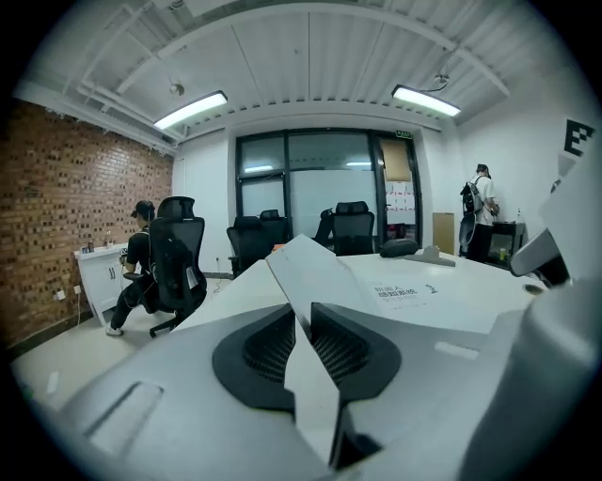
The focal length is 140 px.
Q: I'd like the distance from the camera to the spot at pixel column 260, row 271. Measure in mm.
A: It's 428 mm away.
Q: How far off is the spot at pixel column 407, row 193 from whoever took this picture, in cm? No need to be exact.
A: Depth: 229 cm.
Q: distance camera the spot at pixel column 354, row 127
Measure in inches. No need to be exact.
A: It's about 86 in away.
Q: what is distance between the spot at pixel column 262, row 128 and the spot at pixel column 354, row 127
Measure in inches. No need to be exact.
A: roughly 66 in
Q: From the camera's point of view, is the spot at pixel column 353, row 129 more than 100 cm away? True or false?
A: true
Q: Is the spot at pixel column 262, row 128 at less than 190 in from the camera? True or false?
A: true
